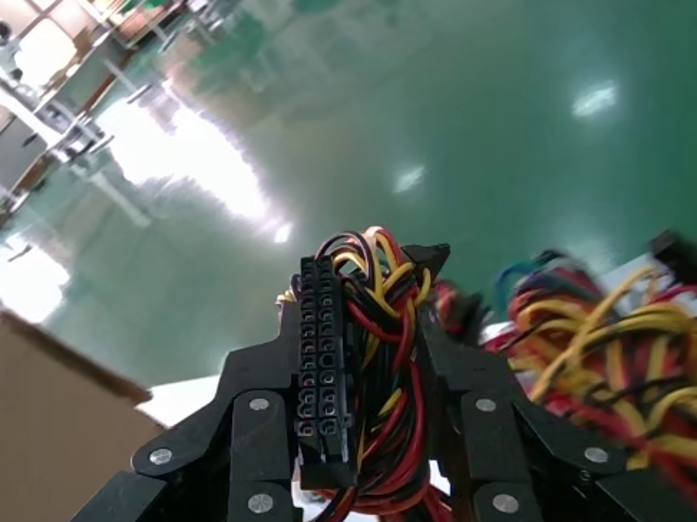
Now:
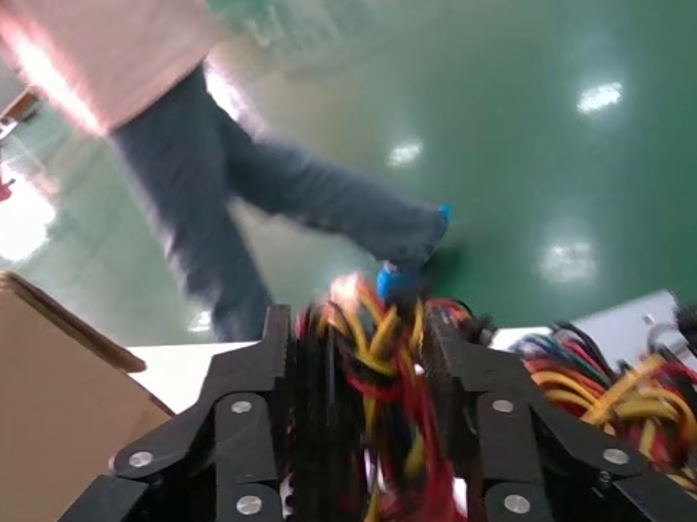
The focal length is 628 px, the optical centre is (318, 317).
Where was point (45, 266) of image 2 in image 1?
[64, 328]
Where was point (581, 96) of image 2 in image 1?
[576, 97]
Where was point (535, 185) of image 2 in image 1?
[539, 191]
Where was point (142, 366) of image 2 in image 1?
[148, 396]
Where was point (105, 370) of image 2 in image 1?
[108, 401]
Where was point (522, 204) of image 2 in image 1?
[529, 211]
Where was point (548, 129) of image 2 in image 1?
[546, 136]
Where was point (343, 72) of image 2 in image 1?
[337, 106]
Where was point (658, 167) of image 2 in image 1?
[662, 158]
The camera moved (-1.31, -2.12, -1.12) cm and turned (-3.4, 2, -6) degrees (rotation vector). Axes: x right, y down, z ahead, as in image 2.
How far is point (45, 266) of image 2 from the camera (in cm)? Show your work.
Match in image 1: (64, 328)
Lens distortion: small
With the camera's turn undone = (64, 328) rotated by (3.4, -2, 6) degrees = (40, 262)
Disparity in x = 40 - 45 = -5 px, too small to triangulate
Depth by eye: about 366.3 cm
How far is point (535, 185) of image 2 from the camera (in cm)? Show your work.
Match in image 1: (539, 191)
Lens distortion: small
With the camera's turn undone = (539, 191) rotated by (3.4, -2, 6) degrees = (531, 176)
Disparity in y = 176 - 185 = -9 px, too small to triangulate
Depth by eye: about 189.4 cm
